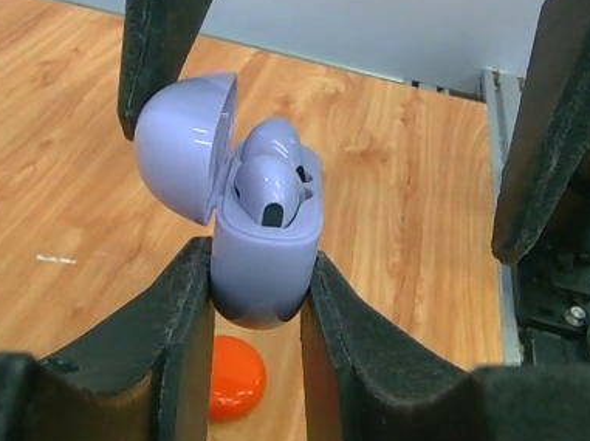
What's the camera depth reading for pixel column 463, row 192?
About 53.0 centimetres.
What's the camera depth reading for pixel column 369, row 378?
About 7.2 centimetres.
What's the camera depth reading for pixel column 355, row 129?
About 57.9 centimetres.
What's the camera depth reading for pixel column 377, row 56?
About 75.8 centimetres.
